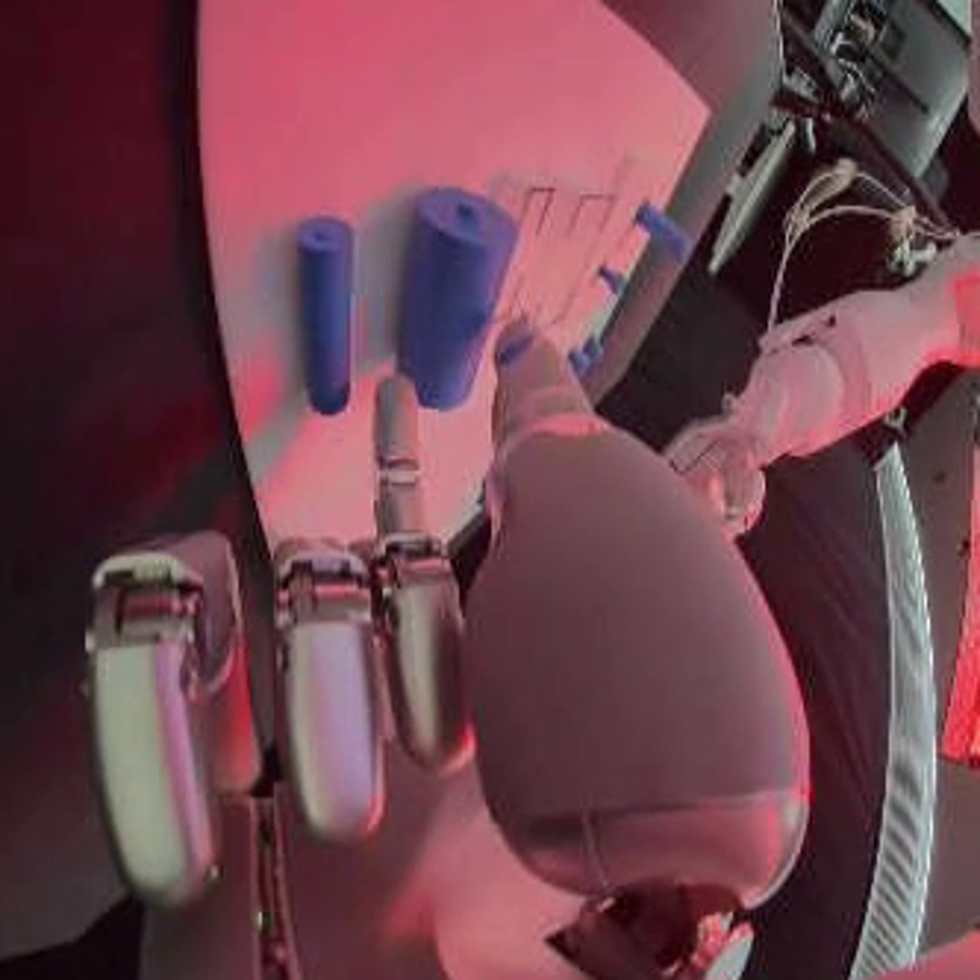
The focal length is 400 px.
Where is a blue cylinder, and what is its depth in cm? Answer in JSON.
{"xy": [457, 248], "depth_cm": 10.6}
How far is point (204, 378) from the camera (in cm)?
9.7
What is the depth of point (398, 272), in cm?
12.9
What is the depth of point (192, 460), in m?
0.109
